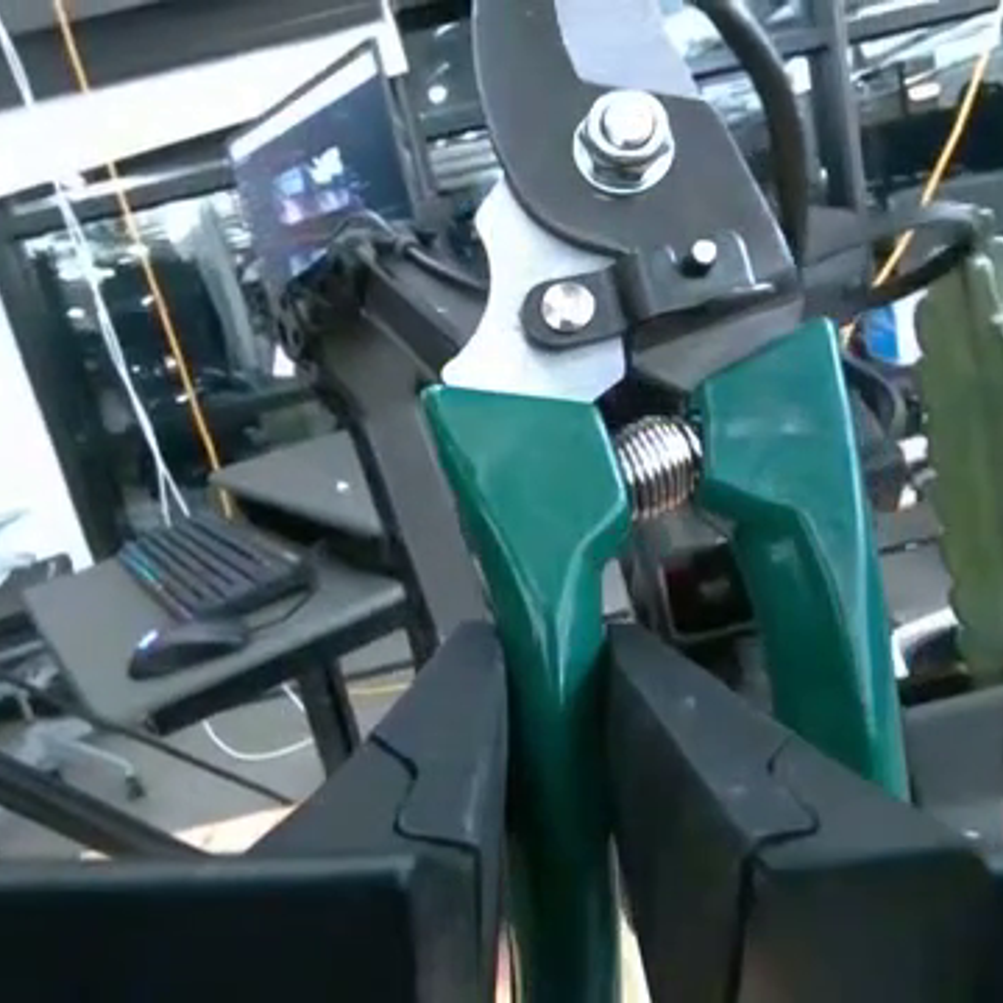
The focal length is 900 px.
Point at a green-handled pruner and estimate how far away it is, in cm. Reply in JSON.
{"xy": [642, 260], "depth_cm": 10.5}
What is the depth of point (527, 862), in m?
0.096
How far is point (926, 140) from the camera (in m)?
3.284
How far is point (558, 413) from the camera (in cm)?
10.3
